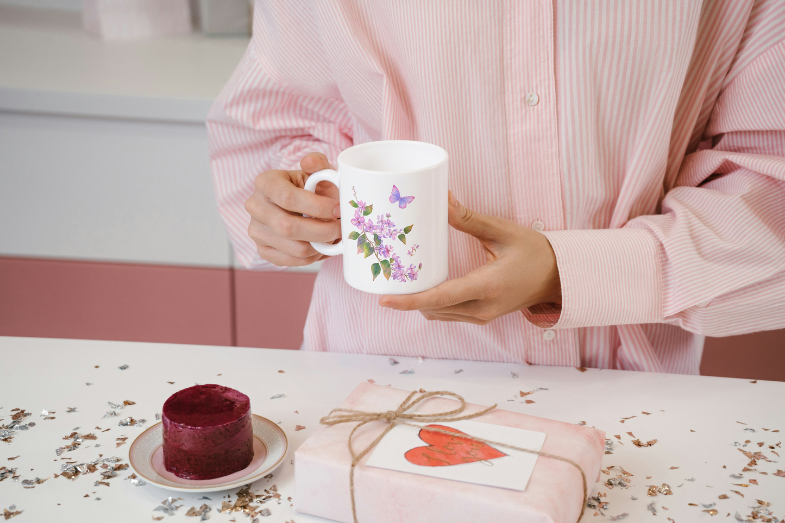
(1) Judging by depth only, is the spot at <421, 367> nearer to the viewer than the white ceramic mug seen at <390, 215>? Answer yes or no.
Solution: no
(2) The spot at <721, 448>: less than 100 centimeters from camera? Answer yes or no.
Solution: yes
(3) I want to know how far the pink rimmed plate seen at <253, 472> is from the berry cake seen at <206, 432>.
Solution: 51 millimeters
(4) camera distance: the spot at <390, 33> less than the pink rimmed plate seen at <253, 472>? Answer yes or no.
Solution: no
